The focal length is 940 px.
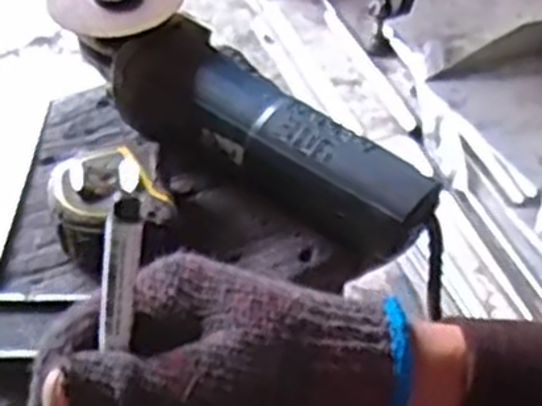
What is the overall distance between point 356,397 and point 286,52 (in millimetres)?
1099

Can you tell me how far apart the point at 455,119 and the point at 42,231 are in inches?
29.59

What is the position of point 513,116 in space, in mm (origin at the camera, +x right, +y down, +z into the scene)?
(311, -111, 1217)

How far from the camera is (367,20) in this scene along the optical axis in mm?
1377

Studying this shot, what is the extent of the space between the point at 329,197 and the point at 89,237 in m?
0.14

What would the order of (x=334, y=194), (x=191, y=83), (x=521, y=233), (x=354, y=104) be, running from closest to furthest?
1. (x=334, y=194)
2. (x=191, y=83)
3. (x=521, y=233)
4. (x=354, y=104)

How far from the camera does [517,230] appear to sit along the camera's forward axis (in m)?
1.09

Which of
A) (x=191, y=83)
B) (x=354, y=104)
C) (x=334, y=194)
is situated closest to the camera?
(x=334, y=194)

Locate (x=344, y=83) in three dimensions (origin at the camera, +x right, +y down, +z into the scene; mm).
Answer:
(103, -167, 1318)

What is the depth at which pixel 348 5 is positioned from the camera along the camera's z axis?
1.44 m

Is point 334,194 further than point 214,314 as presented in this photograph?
Yes

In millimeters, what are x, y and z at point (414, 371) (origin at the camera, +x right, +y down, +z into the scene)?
(49, 57, 325)

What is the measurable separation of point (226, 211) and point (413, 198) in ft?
0.43

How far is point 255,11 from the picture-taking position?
1.47 m

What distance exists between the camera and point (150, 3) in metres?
0.62

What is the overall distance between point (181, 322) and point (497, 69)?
1086 mm

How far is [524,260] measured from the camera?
106.9 cm

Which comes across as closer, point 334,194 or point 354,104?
point 334,194

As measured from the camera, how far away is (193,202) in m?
0.62

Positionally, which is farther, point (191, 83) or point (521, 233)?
point (521, 233)

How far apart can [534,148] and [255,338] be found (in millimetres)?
933

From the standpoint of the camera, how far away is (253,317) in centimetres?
31.4

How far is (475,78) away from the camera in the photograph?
1.26 metres
